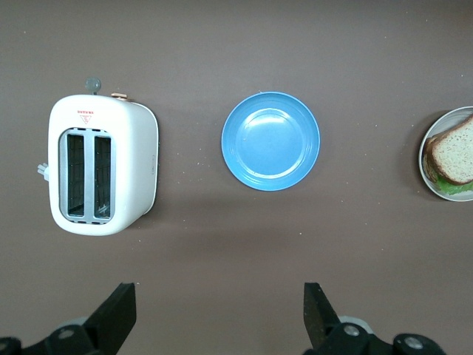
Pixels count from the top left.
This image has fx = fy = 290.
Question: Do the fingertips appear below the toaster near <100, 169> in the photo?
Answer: Yes.

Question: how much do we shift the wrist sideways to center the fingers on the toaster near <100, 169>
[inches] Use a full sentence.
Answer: The lateral move that lines the hand up with the toaster near <100, 169> is 8.7in to the left.

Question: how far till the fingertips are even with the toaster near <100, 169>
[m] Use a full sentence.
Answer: Looking down the gripper's axis, the fingertips are behind the toaster near <100, 169> by 0.314m.

